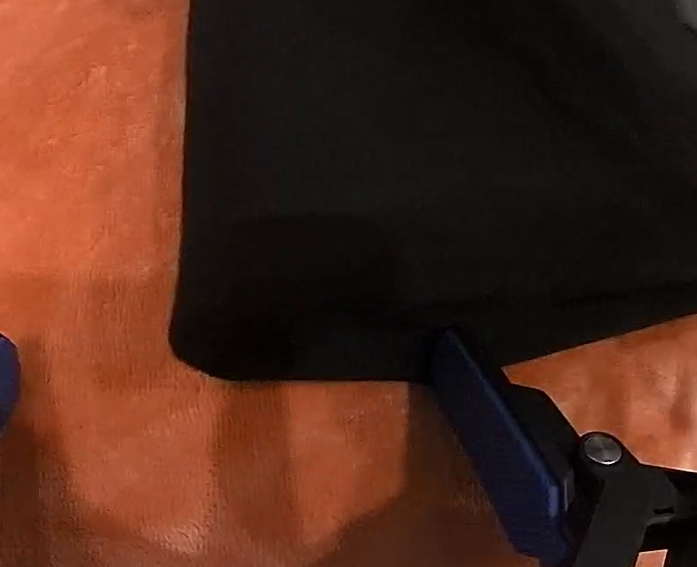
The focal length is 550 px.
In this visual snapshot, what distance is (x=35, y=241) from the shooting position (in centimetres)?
12.1

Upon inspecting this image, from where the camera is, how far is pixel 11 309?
0.369ft

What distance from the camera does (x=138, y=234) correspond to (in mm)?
127

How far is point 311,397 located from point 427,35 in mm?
92

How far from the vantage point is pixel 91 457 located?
0.10 meters

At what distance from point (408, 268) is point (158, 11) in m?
0.13

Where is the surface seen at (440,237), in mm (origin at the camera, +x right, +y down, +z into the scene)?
(19, -9, 113)

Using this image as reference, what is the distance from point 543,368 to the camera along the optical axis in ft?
0.42

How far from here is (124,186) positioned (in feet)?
0.43

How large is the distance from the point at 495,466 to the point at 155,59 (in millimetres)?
147

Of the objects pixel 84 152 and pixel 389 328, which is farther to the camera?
pixel 84 152

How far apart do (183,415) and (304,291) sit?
1.46 inches

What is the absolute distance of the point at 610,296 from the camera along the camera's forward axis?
0.12 metres

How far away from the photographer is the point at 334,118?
4.58 inches

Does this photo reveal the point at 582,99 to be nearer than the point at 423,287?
No

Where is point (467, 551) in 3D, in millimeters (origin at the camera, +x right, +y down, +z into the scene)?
(28, 59, 109)

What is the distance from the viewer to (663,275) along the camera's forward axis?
127mm

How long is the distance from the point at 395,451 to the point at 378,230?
4.7cm

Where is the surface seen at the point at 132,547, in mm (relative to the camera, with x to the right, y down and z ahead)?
(-40, 56, 97)

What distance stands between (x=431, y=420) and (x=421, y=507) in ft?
0.06
